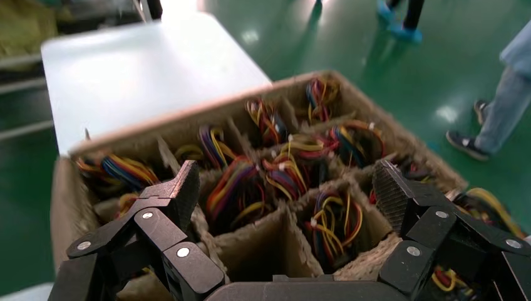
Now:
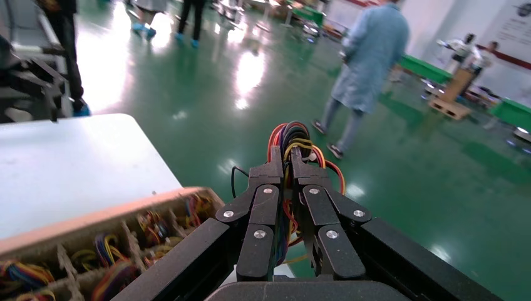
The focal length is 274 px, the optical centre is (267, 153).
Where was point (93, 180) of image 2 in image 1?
[183, 85]
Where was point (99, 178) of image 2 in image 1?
[188, 82]
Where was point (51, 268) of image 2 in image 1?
[152, 166]
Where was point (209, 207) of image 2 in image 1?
[335, 98]
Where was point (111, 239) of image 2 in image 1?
[217, 134]
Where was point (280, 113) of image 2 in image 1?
[372, 14]
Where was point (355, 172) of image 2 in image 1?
[475, 81]
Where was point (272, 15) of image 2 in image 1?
out of view
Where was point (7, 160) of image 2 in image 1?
[99, 67]
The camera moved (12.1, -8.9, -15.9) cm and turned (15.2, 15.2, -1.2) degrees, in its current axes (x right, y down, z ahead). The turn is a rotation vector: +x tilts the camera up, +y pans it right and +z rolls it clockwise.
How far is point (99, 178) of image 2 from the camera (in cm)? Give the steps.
Same point in image 1: (188, 82)
Lens distortion: small
With the camera's turn undone = (188, 82) rotated by (-15.2, -15.2, 1.2) degrees = (106, 150)
Shift in y = 150 - 178 = -28 px
Pixels from centre = 150 - 153 = -3 px
Depth = (focal length * move down - pixels from centre * move ahead) / shift = (274 * (-8.9) - (-3) * (-15.9)) / (-28) = (-2438.6 - 47.7) / (-28) = -2486.3 / (-28) = 88.8 cm
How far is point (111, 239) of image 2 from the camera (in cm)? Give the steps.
Same point in image 1: (217, 134)
Lens distortion: small
With the camera's turn undone = (217, 134) rotated by (-15.2, -15.2, 1.2) degrees = (134, 207)
Shift in y = 207 - 239 = -32 px
Pixels from centre = 207 - 153 = 54 px
Depth = (focal length * move down - pixels from centre * move ahead) / shift = (274 * (-8.9) - 54 * (-15.9)) / (-32) = (-2438.6 - (-858.6)) / (-32) = -1580 / (-32) = 49.4 cm
